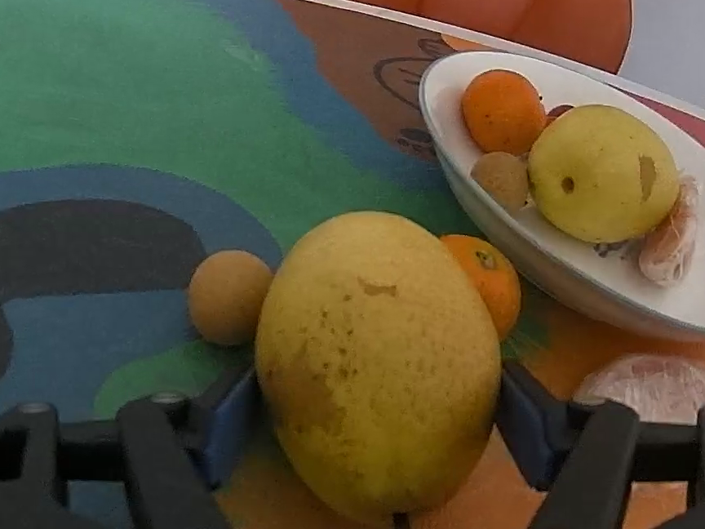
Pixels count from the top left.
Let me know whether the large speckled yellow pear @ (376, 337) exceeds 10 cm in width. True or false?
false

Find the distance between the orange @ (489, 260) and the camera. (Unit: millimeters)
189 mm

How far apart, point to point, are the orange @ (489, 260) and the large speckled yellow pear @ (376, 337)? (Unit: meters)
0.079 m

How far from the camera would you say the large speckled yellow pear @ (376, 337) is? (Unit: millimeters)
119 mm

